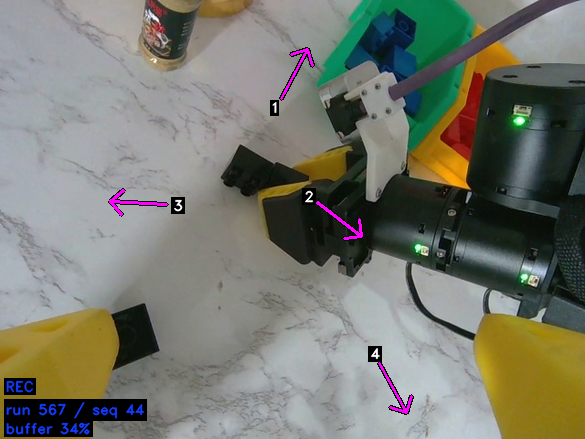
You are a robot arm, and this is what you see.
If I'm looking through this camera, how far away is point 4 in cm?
Around 31.3 cm.
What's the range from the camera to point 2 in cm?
Around 23.6 cm.
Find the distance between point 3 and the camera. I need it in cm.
Around 25.8 cm.
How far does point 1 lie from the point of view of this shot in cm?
Around 38.8 cm.
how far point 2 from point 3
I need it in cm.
Around 18.0 cm.
